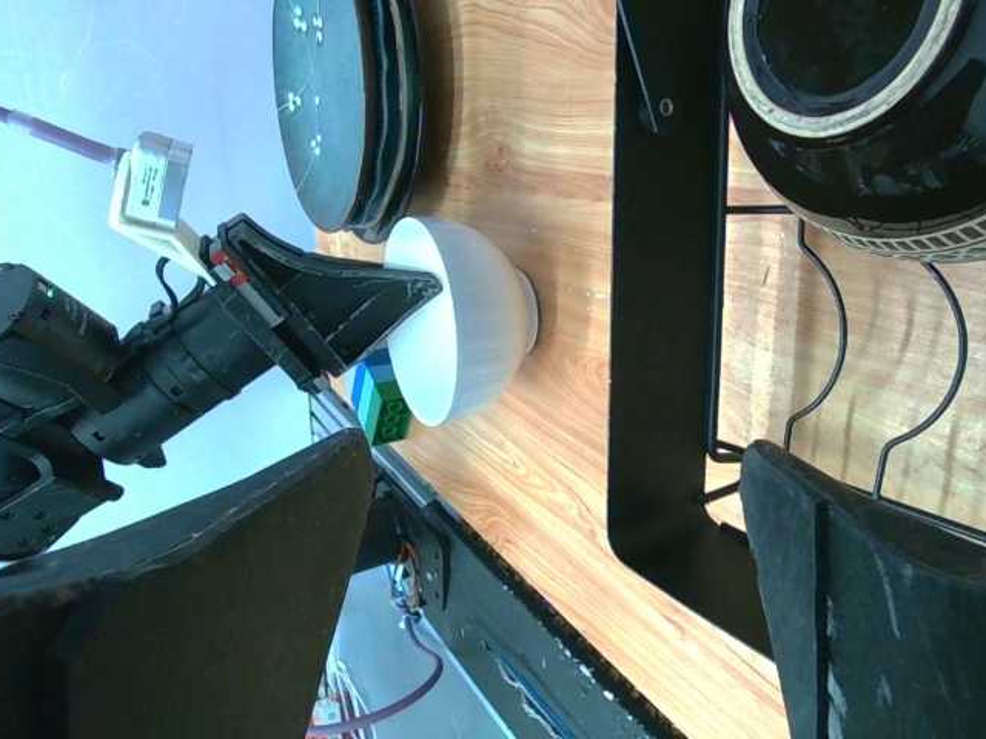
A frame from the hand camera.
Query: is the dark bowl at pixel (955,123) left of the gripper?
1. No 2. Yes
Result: 1
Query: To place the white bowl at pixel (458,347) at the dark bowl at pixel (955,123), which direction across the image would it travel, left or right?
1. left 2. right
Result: 2
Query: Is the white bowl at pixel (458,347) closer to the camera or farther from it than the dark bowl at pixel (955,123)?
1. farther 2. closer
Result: 1
